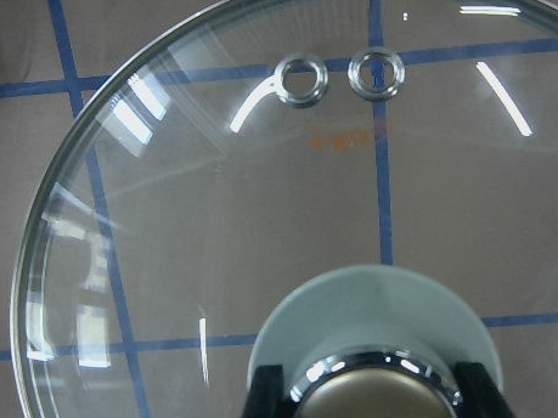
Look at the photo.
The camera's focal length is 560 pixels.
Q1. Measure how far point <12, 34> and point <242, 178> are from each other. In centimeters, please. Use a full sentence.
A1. From point <12, 34> to point <242, 178> it is 21.2 cm.

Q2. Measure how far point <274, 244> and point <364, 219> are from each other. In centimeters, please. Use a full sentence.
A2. From point <274, 244> to point <364, 219> it is 7.5 cm.

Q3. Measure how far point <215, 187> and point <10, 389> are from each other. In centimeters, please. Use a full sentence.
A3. From point <215, 187> to point <10, 389> it is 32.7 cm.

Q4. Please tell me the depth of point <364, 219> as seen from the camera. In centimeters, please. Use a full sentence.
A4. Point <364, 219> sits 44.9 cm from the camera.

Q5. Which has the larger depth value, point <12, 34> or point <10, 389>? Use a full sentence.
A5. When point <12, 34> and point <10, 389> are compared by camera distance, the farther is point <10, 389>.

